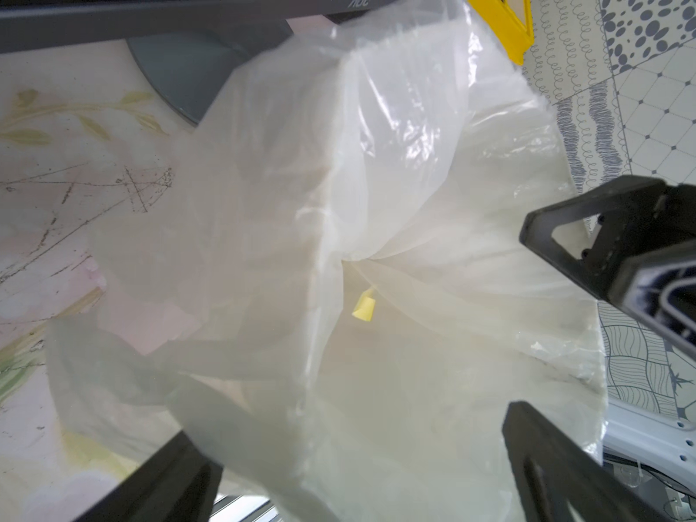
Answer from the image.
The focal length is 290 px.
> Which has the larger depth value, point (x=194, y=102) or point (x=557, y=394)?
Point (x=194, y=102), it's more distant.
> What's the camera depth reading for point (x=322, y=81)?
Depth: 7.0 cm.
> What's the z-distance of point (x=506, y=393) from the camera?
Point (x=506, y=393) sits about 19.9 cm away.
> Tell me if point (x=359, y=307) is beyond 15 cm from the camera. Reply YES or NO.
YES.
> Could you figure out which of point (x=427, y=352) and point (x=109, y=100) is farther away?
Point (x=109, y=100) is deeper.
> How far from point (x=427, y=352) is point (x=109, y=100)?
I get 36.6 cm.
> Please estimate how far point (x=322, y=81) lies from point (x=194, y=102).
They're about 32.6 cm apart.
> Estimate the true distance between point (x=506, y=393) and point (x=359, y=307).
That's roughly 14.2 cm.
